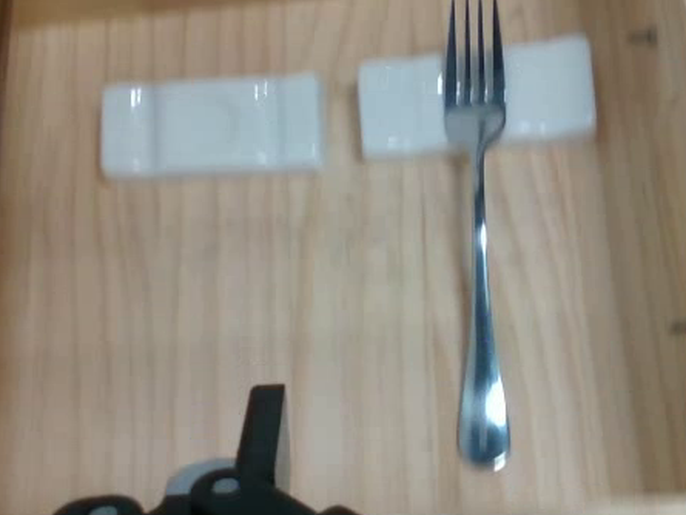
Estimate how far from the lens the fork near <480, 228> is.
[1] 40.0 cm
[2] 118.7 cm
[3] 68.9 cm
[1] 40.0 cm
Length of the straight line joining the spot at pixel <93, 352> and the fork near <480, 228>?
[1] 17.9 cm
[2] 12.6 cm
[3] 35.9 cm
[4] 25.3 cm
[1] 17.9 cm
What depth does the camera see the spot at pixel <93, 352> at?
[1] 19.2 cm
[2] 41.3 cm
[2] 41.3 cm
Distance, the spot at pixel <666, 100> to the spot at pixel <205, 116>?
[1] 19.7 cm
[2] 9.6 cm
[3] 40.3 cm
[4] 4.7 cm
[1] 19.7 cm
Could you estimate how far the spot at pixel <523, 501> is from the camera?
[1] 37.1 cm
[2] 19.1 cm
[1] 37.1 cm
camera to the spot at pixel <674, 293> distance pls
[1] 79.5 cm
[2] 174.1 cm
[3] 16.6 cm
[4] 36.3 cm
[4] 36.3 cm
What's the depth to the spot at pixel <205, 116>?
[1] 42.5 cm
[2] 6.3 cm
[3] 22.5 cm
[4] 11.9 cm
[1] 42.5 cm
